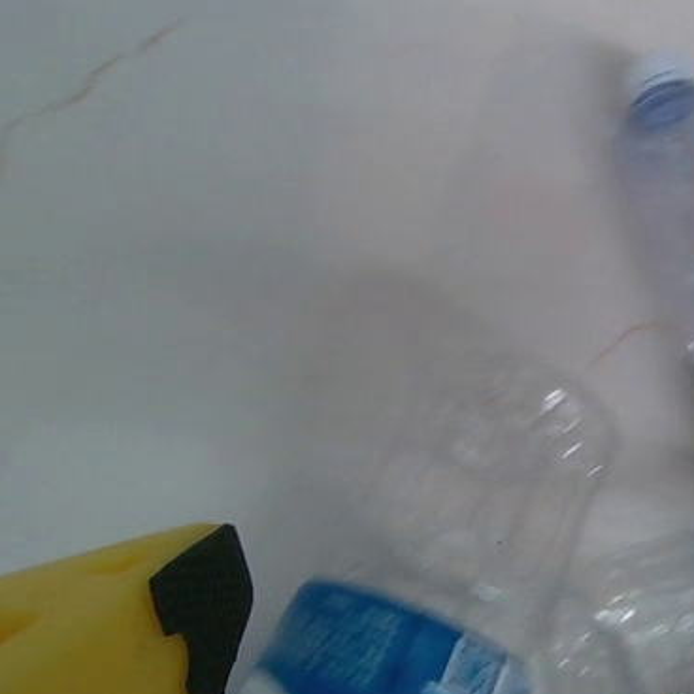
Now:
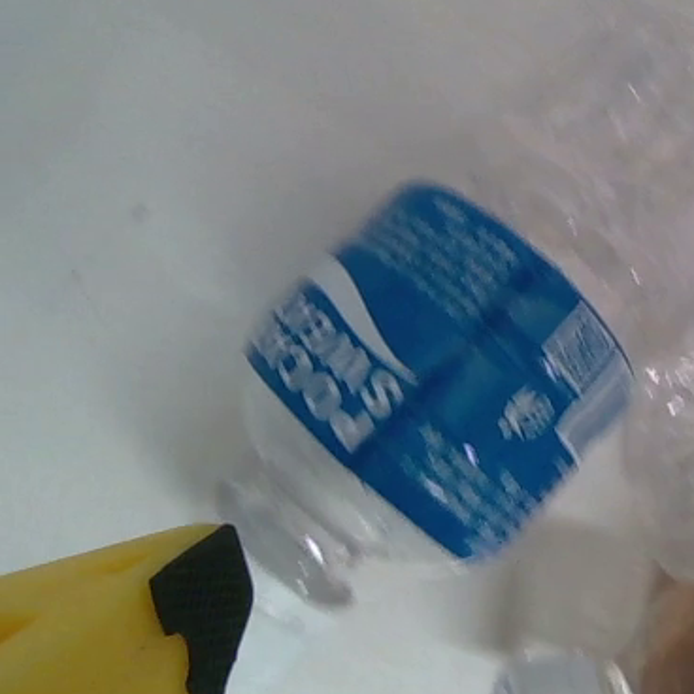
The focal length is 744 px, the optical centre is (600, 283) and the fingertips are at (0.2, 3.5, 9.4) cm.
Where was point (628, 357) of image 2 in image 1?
[519, 654]
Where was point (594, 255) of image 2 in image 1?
[461, 588]
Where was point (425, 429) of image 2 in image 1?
out of view
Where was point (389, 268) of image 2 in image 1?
[306, 661]
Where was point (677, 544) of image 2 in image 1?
out of view
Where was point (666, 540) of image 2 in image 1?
out of view
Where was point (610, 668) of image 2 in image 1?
out of view
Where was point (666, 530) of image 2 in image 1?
out of view
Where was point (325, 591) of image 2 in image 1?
out of view
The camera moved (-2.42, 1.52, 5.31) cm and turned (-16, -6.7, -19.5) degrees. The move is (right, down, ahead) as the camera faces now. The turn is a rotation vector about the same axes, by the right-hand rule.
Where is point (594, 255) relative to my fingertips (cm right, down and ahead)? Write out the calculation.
Match in image 1: (461, 588)
Lens distortion: small
With the camera's turn undone = (461, 588) rotated by (16, 6.7, 19.5) degrees = (502, 322)
Disparity in x = 502 - 594 = -92 px
Pixels from centre = 502 - 600 = -98 px
Depth = (focal length * move right - pixels from centre * move ahead) / disparity = (744 * (-2.42) - (-98) * 5.31) / (-92) = (-1800.48 - (-520.38)) / (-92) = -1280.1 / (-92) = 13.9 cm
Right of the camera = (x - centre x) * depth / focal length = (594 - 600) * 13.9 / 744 = -0.1 cm
Down from the camera = (y - centre y) * depth / focal length = (255 - 283) * 13.9 / 744 = -0.5 cm
From the fingertips = (right, down, depth) - fingertips = (-0.1, -0.5, 13.9) - (0.2, 3.5, 9.4) = (-0.3, -4.0, 4.5) cm
Between the fingers? no
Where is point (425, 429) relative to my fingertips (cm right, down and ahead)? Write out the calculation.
Match in image 1: out of view, so can't triangulate
Depth: about 11.9 cm
Right of the camera = (x - centre x) * depth / focal length = (425 - 600) * 11.9 / 744 = -2.8 cm
Down from the camera = (y - centre y) * depth / focal length = (429 - 283) * 11.9 / 744 = 2.3 cm
From the fingertips = (right, down, depth) - fingertips = (-2.8, 2.3, 11.9) - (0.2, 3.5, 9.4) = (-3.0, -1.2, 2.5) cm
Between the fingers? no
